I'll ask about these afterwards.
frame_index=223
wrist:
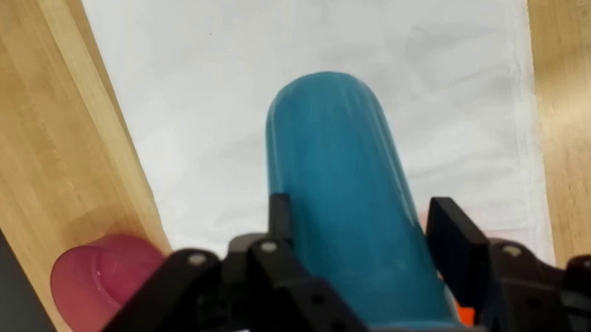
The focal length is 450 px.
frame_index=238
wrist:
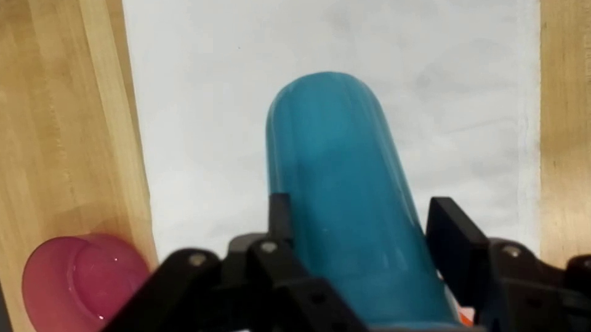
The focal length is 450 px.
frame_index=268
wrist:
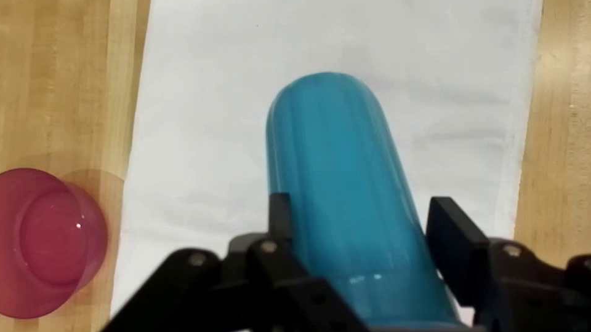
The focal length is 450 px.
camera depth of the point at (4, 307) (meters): 0.370
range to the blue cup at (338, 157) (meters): 0.169
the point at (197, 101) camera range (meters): 0.385
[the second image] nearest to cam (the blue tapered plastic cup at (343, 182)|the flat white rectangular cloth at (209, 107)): blue tapered plastic cup
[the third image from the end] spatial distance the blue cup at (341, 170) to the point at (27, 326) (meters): 2.514
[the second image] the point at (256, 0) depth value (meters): 0.349
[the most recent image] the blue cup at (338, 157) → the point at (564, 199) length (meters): 0.239
